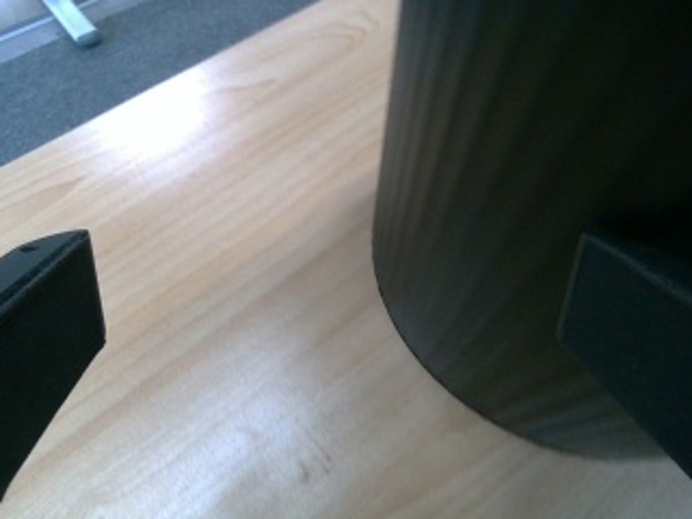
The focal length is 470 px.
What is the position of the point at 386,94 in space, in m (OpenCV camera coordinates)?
(0.025, -0.105, 0.301)

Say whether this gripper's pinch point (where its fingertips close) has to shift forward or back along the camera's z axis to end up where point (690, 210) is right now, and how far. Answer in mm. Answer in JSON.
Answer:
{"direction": "back", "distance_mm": 26}

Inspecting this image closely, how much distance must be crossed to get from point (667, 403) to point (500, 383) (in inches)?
4.36

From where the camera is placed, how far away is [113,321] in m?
0.214

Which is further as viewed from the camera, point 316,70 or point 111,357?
point 316,70

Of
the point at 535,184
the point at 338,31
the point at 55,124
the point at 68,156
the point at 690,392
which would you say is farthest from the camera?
the point at 55,124

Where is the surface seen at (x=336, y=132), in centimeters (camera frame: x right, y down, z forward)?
(-0.6, -7.6, 28.2)

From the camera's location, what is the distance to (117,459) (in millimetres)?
186

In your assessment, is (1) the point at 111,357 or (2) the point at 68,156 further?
(2) the point at 68,156

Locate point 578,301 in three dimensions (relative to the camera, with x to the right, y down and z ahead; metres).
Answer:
(0.042, 0.008, 0.089)

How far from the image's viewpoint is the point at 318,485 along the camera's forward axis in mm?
188

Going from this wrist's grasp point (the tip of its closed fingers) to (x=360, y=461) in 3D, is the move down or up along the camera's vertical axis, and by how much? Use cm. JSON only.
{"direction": "down", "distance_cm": 7.7}

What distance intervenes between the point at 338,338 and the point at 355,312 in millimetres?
16

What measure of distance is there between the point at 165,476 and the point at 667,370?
18.0 centimetres

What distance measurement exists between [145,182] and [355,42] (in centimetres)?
17.5

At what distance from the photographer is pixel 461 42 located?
0.382 feet

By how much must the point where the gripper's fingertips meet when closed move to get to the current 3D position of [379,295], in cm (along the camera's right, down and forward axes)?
(1.6, 1.1, 11.9)

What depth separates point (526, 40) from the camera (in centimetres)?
10.1

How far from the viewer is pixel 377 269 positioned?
230 mm

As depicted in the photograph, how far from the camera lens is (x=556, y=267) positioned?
113 millimetres

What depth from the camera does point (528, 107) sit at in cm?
10.9

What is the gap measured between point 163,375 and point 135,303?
4.0 cm

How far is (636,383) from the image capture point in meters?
0.078

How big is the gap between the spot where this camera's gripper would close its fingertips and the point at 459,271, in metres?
0.059

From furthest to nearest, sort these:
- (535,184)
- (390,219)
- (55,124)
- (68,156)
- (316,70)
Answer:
(55,124)
(316,70)
(68,156)
(390,219)
(535,184)

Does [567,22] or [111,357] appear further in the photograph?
[111,357]

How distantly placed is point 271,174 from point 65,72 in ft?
3.933
